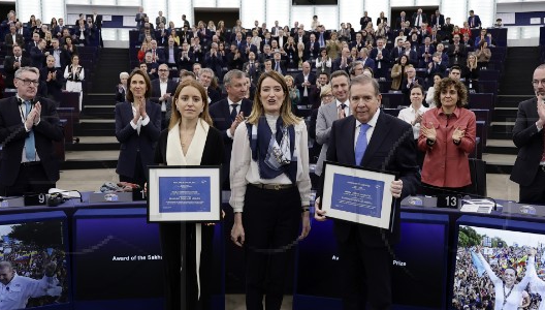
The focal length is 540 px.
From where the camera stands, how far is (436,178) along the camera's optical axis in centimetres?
409

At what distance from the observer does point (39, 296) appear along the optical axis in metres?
3.34

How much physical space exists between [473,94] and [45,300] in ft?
29.7

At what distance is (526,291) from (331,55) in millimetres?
10574

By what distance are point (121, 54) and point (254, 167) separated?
42.1 feet

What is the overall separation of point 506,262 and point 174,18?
65.3 feet

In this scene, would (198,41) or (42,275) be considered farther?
(198,41)

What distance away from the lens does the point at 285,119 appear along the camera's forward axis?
2952 millimetres

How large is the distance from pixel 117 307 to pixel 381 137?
2.02 meters

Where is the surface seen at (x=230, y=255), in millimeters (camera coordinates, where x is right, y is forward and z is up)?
(-299, 3878, -719)

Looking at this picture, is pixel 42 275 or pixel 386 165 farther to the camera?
pixel 42 275

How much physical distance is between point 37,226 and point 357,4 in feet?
65.9

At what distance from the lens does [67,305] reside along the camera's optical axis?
3.42 meters

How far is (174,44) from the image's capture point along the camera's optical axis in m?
13.2

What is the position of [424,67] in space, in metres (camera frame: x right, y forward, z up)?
(3.56, 12.81, 2.04)

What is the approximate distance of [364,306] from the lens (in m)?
3.00

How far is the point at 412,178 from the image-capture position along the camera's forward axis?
8.90 feet

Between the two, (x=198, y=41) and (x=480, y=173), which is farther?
(x=198, y=41)

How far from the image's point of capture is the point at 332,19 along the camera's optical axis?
22.0 meters

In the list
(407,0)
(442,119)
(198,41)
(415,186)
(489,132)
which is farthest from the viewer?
(407,0)

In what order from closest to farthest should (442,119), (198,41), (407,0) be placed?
1. (442,119)
2. (198,41)
3. (407,0)

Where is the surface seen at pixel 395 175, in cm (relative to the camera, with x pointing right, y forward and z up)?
(61, 269, -10)

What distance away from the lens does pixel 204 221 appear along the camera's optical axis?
9.11ft
